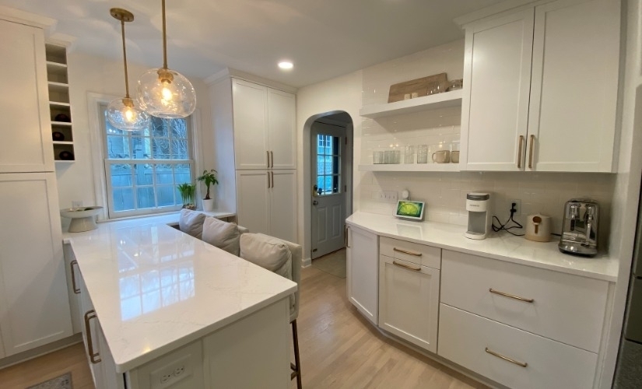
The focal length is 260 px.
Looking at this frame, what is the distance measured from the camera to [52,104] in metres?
2.15

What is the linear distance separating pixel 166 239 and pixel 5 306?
1220 mm

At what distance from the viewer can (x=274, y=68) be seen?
2928mm

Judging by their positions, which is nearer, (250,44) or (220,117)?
(250,44)

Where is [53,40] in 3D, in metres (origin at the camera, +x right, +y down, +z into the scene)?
(-2.17, -1.25, 2.15)

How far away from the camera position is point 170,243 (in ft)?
6.21

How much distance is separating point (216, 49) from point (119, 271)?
2.03 meters

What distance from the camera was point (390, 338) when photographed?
2.25 m

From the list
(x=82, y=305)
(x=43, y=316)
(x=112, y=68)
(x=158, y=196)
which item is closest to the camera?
(x=82, y=305)

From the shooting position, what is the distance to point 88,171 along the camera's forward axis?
2.61m

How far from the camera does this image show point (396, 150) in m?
2.63

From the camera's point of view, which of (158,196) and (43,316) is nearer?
(43,316)

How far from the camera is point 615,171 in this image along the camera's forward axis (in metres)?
1.51

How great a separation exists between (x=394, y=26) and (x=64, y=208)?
3.32 m

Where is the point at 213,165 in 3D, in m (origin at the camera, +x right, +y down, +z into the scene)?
(-1.41, -0.38, 3.47)

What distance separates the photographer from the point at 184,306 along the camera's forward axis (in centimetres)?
106

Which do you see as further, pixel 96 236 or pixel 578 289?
pixel 96 236

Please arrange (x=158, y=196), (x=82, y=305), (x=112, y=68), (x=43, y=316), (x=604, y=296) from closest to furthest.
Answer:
1. (x=604, y=296)
2. (x=82, y=305)
3. (x=43, y=316)
4. (x=112, y=68)
5. (x=158, y=196)

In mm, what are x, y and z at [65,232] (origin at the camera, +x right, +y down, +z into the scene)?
(-2230, 330, 2311)

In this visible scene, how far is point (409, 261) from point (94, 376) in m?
2.18

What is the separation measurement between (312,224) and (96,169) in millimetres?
2587

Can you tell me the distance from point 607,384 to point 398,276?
1147 mm

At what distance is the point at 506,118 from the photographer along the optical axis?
1797mm
